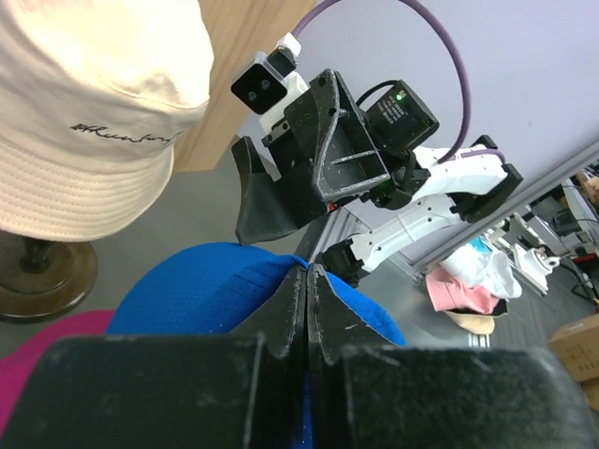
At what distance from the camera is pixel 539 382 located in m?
0.031

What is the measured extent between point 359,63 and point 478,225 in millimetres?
498

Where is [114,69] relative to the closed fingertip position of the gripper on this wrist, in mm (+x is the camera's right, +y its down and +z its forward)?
(-115, -112, 68)

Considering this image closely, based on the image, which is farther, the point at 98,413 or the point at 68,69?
the point at 68,69

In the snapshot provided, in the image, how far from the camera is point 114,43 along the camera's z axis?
21.5 cm

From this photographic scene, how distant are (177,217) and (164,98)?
1.591ft

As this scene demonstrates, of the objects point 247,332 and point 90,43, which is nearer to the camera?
point 247,332

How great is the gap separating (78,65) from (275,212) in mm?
174

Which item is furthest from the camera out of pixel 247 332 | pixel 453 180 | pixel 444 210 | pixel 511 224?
pixel 511 224

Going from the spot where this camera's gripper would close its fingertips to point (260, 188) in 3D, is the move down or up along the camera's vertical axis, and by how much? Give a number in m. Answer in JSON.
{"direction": "up", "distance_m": 0.051}

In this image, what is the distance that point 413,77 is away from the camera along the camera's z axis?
29.49 inches

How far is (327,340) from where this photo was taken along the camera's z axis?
0.074m

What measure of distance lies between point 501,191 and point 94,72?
0.546m

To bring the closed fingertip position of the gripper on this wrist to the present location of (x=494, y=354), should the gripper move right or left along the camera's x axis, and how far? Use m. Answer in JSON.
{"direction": "right", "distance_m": 0.016}

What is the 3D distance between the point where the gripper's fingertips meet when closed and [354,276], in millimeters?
551

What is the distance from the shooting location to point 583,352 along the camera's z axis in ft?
9.899

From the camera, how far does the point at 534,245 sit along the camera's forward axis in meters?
1.567

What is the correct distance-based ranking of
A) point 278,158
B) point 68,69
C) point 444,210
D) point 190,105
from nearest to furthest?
1. point 68,69
2. point 190,105
3. point 278,158
4. point 444,210

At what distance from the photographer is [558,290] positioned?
13.038 feet

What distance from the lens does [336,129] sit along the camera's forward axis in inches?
11.23

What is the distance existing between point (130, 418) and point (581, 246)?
3.686 feet

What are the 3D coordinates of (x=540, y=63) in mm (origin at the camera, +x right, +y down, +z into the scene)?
(445, -305, 680)

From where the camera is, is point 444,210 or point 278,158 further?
point 444,210

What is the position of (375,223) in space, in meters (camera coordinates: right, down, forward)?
(0.200, -0.006, 1.025)

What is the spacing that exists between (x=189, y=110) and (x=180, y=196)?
1.628ft

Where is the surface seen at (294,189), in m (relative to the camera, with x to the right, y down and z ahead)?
(-0.009, -0.033, 0.334)

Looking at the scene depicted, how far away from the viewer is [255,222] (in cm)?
29.2
